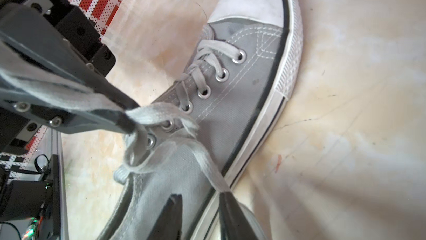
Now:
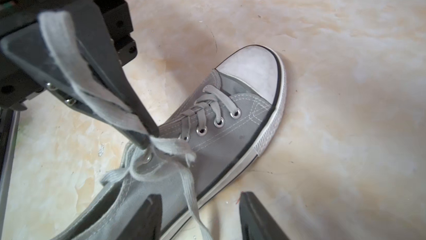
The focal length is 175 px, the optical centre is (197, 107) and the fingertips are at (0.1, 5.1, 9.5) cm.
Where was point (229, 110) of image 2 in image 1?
[229, 56]
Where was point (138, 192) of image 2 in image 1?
[153, 181]
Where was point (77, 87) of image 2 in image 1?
[4, 72]
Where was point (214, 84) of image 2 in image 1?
[206, 37]
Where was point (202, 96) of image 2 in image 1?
[196, 57]
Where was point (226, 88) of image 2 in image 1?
[221, 35]
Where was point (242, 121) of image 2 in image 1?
[250, 63]
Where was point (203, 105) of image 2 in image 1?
[197, 63]
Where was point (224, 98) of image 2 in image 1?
[220, 45]
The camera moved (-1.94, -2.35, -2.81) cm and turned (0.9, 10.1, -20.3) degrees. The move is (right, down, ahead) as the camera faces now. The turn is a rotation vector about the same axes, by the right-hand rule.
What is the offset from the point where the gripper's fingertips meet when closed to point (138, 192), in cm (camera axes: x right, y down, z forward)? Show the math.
In image 1: (153, 181)
Lens distortion: small
Without the rotation = (153, 181) rotated by (-0.9, -10.1, 20.3) degrees = (92, 163)
Shift in x = 92 − 138 = -46 px
Pixels from centre = 92 − 197 = -105 px
Depth = (focal length × move right − pixels from centre × move ahead) ÷ shift = (175 × (-1.94) − (-105) × (-2.81)) ÷ (-46) = (-339.5 − 295.05) ÷ (-46) = -634.55 ÷ (-46) = 13.8 cm
Right of the camera ≈ -4.7 cm
Down from the camera ≈ 6.2 cm
Offset = (right, down, depth) − fingertips = (-4.7, 6.2, 13.8) − (0.1, 5.1, 9.5) = (-4.8, 1.1, 4.3) cm
Between the fingers? no
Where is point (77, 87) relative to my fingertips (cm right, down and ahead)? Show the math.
In image 1: (4, 72)
Lens distortion: small
Without the rotation = (4, 72) rotated by (-0.9, -10.1, 20.3) degrees = (-46, -20)
Shift in x = -46 − 77 = -123 px
Pixels from centre = -46 − 197 = -243 px
Depth = (focal length × move right − pixels from centre × move ahead) ÷ shift = (175 × (-1.94) − (-243) × (-2.81)) ÷ (-123) = (-339.5 − 682.83) ÷ (-123) = -1022.33 ÷ (-123) = 8.3 cm
Right of the camera = (x − centre x) × depth ÷ focal length = (77 − 197) × 8.3 ÷ 175 = -5.7 cm
Down from the camera = (y − centre y) × depth ÷ focal length = (87 − 107) × 8.3 ÷ 175 = -0.9 cm
Offset = (right, down, depth) − fingertips = (-5.7, -0.9, 8.3) − (0.1, 5.1, 9.5) = (-5.8, -6.0, -1.2) cm
Between the fingers? no
